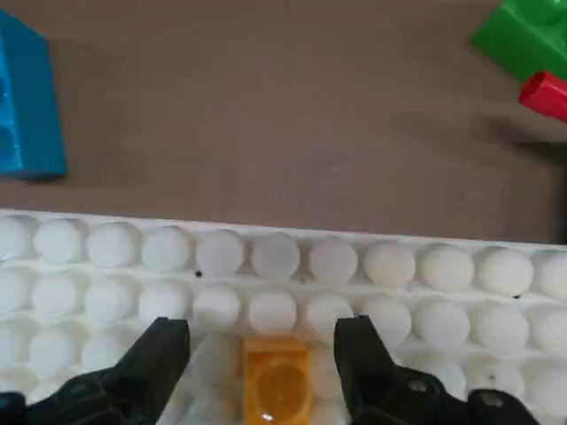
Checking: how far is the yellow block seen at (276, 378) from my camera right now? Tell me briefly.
15 centimetres.
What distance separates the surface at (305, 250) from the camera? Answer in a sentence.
That's 19 centimetres.
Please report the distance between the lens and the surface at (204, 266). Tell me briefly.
Roughly 19 centimetres.
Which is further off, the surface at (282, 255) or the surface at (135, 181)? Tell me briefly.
The surface at (135, 181), I'd say.
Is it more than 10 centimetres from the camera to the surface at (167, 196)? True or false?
true
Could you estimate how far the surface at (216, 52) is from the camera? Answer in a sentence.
I'd say 23 centimetres.
